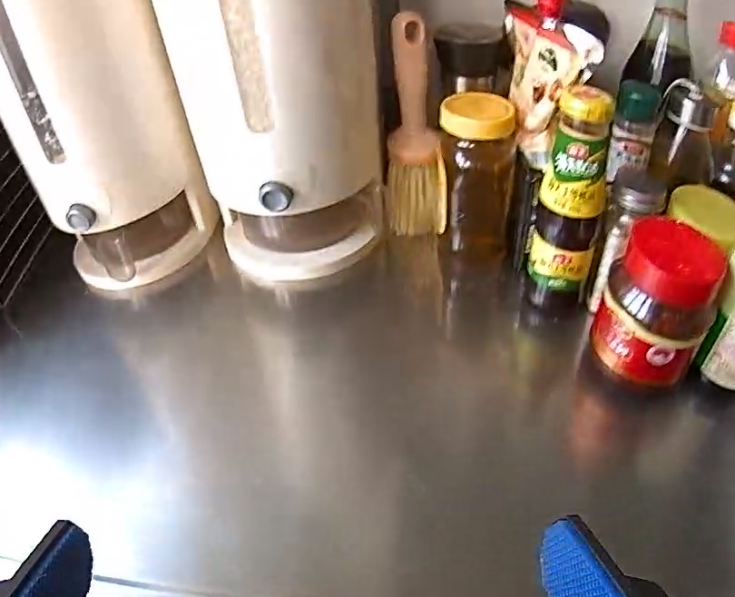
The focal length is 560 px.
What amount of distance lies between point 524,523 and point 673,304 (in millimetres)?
168

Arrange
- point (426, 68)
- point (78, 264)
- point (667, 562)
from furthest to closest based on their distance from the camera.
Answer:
point (78, 264), point (426, 68), point (667, 562)

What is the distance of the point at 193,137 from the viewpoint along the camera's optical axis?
17.20 inches

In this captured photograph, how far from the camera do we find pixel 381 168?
49.9 cm

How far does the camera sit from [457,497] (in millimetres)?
333

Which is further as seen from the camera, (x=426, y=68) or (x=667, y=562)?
(x=426, y=68)

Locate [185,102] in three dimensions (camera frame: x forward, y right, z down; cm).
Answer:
(40.4, -13.8, -15.7)

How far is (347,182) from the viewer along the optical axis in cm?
44.5

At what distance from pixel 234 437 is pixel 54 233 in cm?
39.7

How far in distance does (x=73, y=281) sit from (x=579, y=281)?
1.571ft

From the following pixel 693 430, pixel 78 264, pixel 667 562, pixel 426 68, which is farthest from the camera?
pixel 78 264

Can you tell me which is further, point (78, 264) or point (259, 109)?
point (78, 264)

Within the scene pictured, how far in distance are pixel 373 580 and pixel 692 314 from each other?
260 millimetres

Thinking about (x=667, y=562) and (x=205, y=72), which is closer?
(x=667, y=562)

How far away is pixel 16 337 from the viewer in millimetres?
467

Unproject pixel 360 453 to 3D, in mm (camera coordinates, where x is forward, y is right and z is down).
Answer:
(361, -4, 102)

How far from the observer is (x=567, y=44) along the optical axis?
0.359 m

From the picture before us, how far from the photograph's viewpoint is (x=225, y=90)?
36.5cm

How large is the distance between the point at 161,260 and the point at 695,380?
0.482 metres

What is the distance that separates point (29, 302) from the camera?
50.3 cm

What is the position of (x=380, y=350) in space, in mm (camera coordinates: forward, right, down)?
(427, 10, 40)

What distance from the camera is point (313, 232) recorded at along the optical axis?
489 millimetres

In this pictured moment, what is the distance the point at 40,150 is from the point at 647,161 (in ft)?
1.624
